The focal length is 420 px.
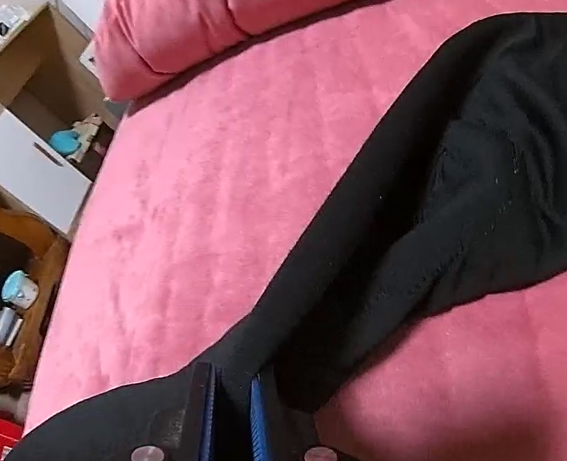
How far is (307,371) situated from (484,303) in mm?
96

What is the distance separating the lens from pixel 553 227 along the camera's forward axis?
170mm

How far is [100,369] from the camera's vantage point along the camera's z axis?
31.3cm

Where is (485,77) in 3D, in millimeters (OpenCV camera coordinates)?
(119, -90, 213)

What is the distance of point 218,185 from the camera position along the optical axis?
1.197 feet

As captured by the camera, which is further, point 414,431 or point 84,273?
point 84,273

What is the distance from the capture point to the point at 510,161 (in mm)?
184

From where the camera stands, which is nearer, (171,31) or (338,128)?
(338,128)

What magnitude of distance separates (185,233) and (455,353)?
24.1 centimetres

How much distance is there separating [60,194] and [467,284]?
1.504m

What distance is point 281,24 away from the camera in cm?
47.9

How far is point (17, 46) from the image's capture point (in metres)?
1.448

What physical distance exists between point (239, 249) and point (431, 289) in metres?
0.152

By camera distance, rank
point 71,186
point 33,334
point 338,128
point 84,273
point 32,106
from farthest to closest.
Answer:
point 32,106 > point 71,186 > point 33,334 > point 84,273 > point 338,128

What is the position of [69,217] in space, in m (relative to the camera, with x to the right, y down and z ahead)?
(-0.780, -0.058, 1.395)

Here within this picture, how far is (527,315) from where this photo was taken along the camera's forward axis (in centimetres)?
17.8

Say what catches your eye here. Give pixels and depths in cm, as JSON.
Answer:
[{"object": "black pants", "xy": [540, 170], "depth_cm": 17.9}, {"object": "pink bed", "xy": [199, 211], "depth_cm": 35.6}]

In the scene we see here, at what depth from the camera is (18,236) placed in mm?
1176
